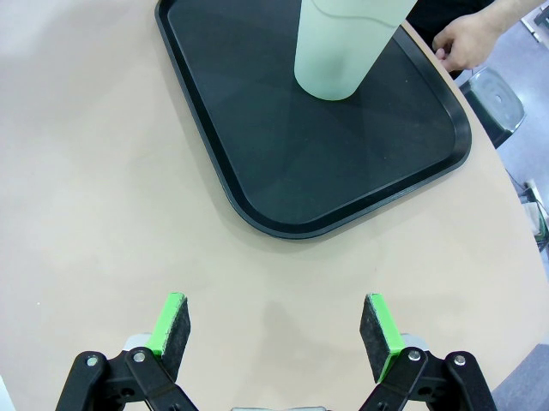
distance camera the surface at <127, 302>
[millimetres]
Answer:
About 231 millimetres
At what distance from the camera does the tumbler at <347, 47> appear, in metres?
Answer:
About 0.205 metres
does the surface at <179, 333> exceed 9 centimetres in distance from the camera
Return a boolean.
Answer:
True
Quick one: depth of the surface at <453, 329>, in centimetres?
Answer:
About 24.6 centimetres
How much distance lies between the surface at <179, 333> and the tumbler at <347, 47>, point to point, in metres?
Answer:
About 0.216 metres
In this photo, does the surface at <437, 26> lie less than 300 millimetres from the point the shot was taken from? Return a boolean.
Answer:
False
